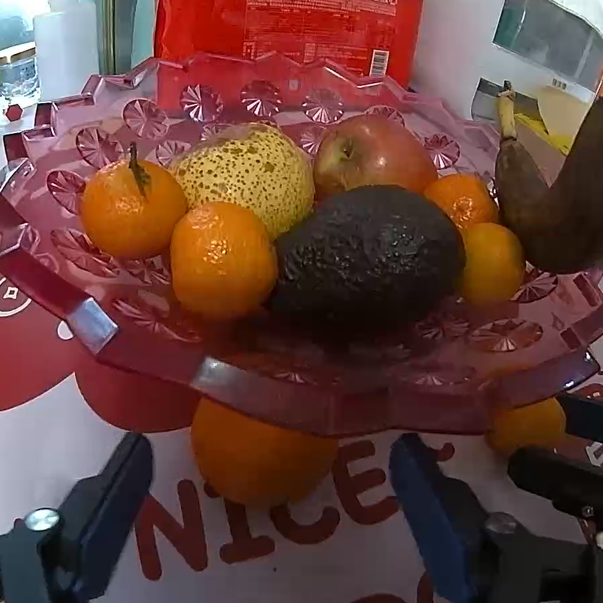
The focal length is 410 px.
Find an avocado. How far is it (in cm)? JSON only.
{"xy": [370, 263], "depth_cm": 12.9}
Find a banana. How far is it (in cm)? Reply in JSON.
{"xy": [574, 224], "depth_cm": 9.6}
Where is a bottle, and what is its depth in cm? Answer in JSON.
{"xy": [67, 32], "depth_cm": 25.8}
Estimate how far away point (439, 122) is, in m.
0.228
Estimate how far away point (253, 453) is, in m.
0.109
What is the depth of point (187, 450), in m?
0.139
